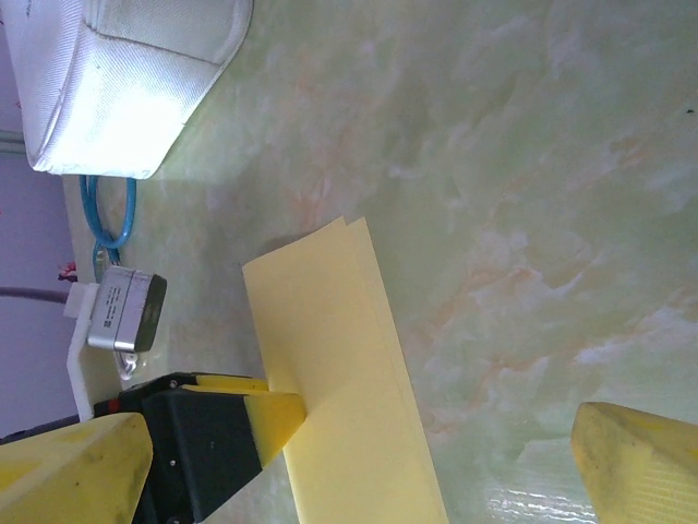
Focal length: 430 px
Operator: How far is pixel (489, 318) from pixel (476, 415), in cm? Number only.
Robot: 4.2
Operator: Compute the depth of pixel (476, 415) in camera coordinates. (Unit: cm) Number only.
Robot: 17.6
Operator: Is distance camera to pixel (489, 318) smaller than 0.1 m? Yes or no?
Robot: No
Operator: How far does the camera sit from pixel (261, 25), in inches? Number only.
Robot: 10.4
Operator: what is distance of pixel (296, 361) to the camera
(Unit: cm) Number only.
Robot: 25.4
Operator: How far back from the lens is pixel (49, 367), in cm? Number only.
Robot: 67.4
